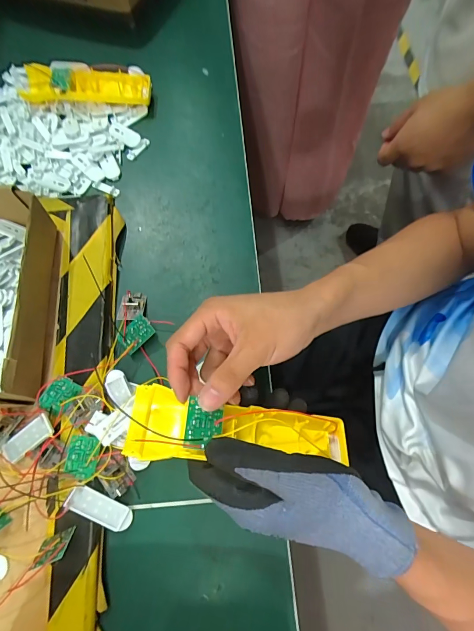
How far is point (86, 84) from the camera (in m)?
0.440
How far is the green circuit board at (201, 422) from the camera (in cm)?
24.2
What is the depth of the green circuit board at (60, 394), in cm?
32.5
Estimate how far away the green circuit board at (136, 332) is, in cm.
35.6
